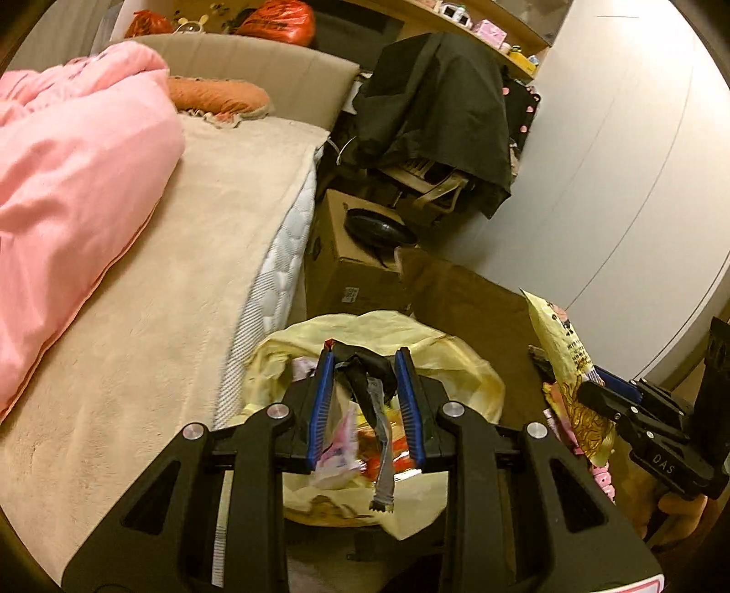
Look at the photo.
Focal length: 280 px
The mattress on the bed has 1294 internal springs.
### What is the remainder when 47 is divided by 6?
The remainder is 5.

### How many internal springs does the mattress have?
1294 springs

### what depth is point (472, 259) at
1462 mm

### In this image, which is closer: the point near (367, 372) or the open yellow trash bag near (461, 365)?
the point near (367, 372)

### Give me the range from the camera to point (498, 247).
1275 mm

### For the log: distance between the open yellow trash bag near (461, 365) and point (578, 313)?
816 mm

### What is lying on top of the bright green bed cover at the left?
The bed cover is pink, not green.

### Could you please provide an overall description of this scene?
The photo shows a cluttered bedroom in which a black gripper with blue-edged fingers holds a dark, strip-like item over an open, pale yellow bag containing assorted wrappers. A bed with a pink cover and a beige sheet is on the left, while dark garments hang over a piece of furniture in the background. At the right, a second black gripper holds a yellow wrapper.

